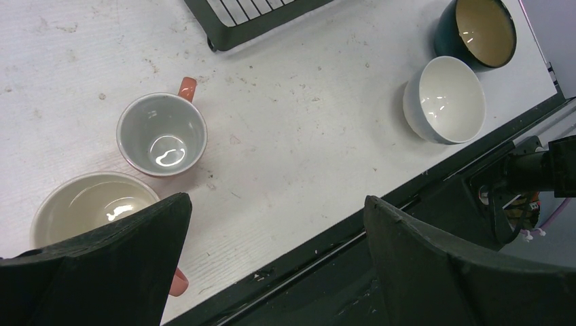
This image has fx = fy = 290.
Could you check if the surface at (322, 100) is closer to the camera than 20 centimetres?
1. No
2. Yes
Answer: 1.
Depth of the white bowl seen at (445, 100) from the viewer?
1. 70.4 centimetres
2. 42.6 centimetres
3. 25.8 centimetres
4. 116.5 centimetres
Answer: 2.
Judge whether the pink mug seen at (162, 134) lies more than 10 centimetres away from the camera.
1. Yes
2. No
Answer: 1.
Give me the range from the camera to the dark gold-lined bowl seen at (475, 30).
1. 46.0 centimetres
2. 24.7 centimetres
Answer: 1.
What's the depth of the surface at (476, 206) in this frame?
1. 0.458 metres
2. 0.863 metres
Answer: 1.
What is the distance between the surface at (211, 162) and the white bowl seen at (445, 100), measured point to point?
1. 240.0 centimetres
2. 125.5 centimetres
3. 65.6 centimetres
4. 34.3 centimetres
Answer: 4.
